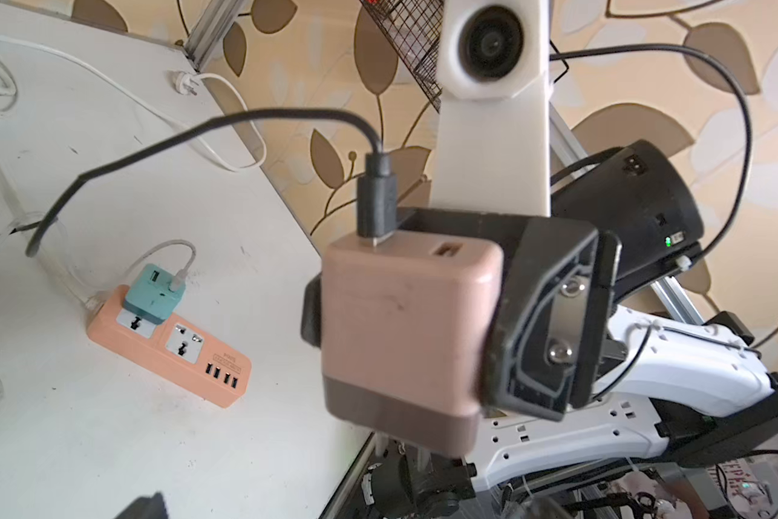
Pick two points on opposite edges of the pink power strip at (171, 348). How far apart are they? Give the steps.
Physical size ≈ 15.8 cm
Edges: (101, 308), (245, 391)
Size in pixels = √((245 - 101)² + (391 - 308)²) = 166 px
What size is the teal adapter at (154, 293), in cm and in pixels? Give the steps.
Physical size ≈ 4.8 cm
Edges: (141, 317), (167, 271)
Size in pixels = √((167 - 141)² + (317 - 271)²) = 53 px
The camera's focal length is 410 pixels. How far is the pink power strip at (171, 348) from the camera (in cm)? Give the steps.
Depth = focal length · physical size / size in pixels = 410 · 15.8 / 166 = 39.0 cm
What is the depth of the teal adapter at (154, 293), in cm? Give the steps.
Depth = focal length · physical size / size in pixels = 410 · 4.8 / 53 = 37.1 cm
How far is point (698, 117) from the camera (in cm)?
53.3
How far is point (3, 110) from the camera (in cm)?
43.0
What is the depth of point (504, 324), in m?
0.094
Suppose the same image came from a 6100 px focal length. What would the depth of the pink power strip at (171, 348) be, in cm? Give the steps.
Depth = focal length · physical size / size in pixels = 6100 · 15.8 / 166 = 580.6 cm
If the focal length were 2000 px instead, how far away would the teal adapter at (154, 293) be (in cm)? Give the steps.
Depth = focal length · physical size / size in pixels = 2000 · 4.8 / 53 = 181.1 cm
